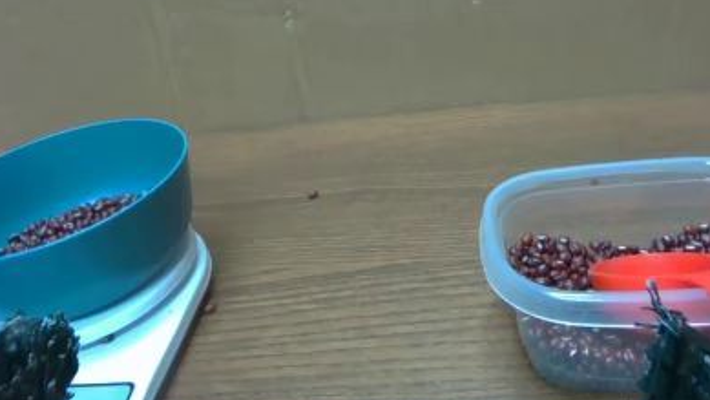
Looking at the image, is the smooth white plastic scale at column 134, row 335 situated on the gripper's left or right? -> left
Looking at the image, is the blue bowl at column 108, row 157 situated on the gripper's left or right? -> left
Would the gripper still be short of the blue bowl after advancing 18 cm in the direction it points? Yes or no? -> yes
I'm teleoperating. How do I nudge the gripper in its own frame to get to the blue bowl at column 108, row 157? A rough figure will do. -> 20 cm left, 13 cm down, 33 cm forward
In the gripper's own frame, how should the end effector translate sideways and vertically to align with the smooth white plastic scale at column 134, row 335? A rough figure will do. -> 14 cm left, 18 cm down
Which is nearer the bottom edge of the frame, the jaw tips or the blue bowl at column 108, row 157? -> the jaw tips
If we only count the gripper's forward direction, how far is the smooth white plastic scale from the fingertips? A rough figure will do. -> 19 cm
